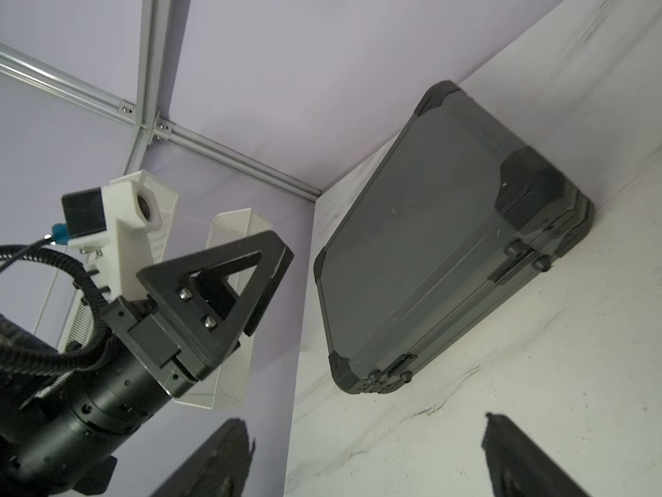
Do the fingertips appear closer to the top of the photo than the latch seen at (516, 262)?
no
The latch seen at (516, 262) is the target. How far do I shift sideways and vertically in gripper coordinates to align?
right: 137 mm; down: 33 mm
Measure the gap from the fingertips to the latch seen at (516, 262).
229 mm
